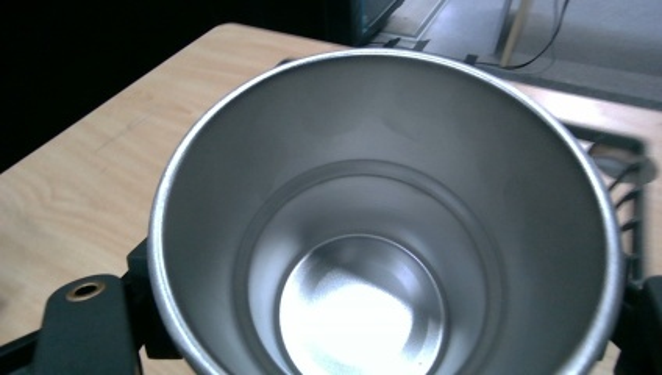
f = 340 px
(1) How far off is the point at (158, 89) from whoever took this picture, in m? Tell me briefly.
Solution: About 0.44 metres.
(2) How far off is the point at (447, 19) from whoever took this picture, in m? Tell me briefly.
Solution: About 1.67 metres.
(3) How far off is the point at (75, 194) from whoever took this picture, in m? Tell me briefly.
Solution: About 0.33 metres.
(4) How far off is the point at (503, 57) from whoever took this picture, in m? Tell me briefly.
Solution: About 1.38 metres.
